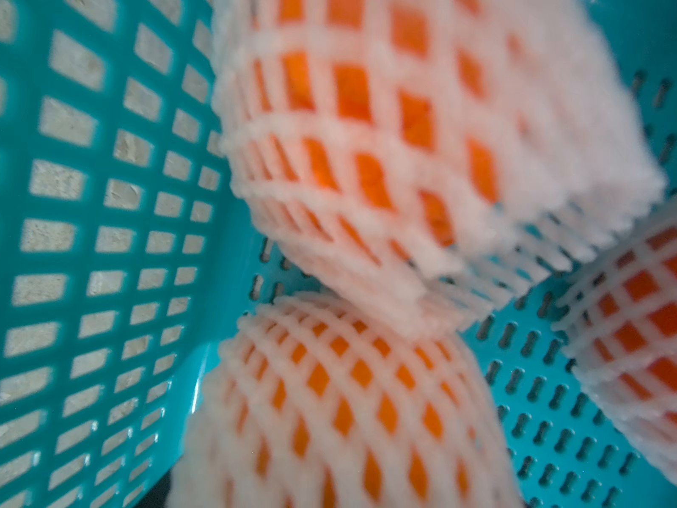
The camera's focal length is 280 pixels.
what depth is the surface at [659, 413] at
Answer in inches. Tell me briefly.

About 2.7 inches.

what depth is the surface at [40, 471] at
Answer in inches. Tell me briefly.

About 2.5 inches.

what depth is the surface at [598, 483] at
Answer in inches. Tell me briefly.

About 4.4 inches.

what depth is the surface at [100, 426] at
Answer in inches. Tell me briefly.

About 3.0 inches.

